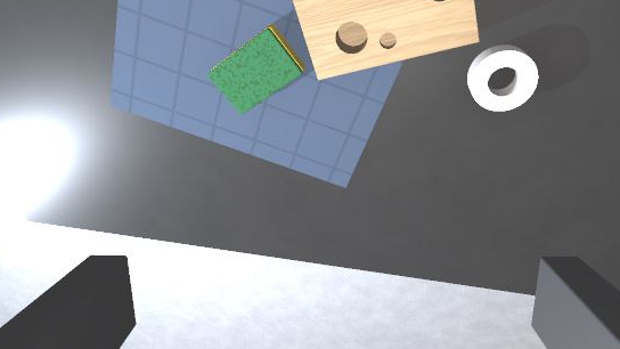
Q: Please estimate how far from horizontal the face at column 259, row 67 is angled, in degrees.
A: 0
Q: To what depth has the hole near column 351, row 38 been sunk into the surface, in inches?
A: 1.1
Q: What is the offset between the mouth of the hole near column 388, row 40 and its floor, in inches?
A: 0.4
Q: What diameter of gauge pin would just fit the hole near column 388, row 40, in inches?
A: 0.7
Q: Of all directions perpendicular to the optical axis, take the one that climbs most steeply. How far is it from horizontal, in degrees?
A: 35
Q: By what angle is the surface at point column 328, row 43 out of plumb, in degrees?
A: 89
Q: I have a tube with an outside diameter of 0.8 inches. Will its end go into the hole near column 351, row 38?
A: Yes.
